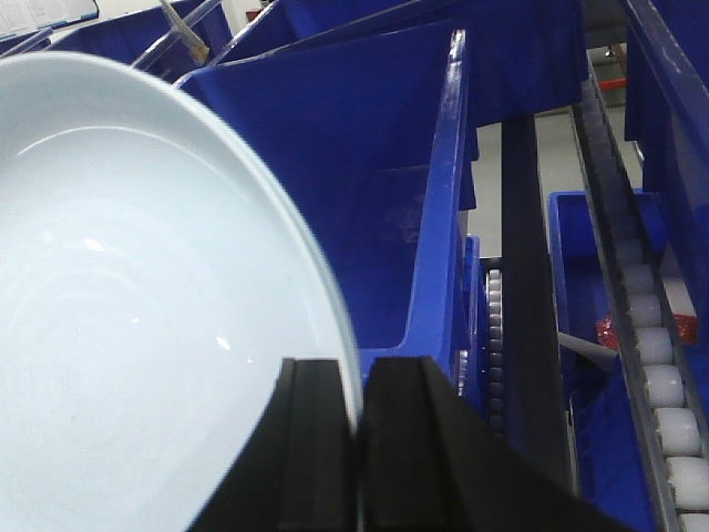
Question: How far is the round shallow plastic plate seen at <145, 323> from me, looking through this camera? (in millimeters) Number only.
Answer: 153

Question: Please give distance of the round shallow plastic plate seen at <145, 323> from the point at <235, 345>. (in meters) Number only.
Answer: 0.028

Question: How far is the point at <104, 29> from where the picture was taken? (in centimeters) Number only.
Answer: 117.9

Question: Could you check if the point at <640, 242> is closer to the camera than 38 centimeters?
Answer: No.

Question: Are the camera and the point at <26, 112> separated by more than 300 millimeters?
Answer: No.

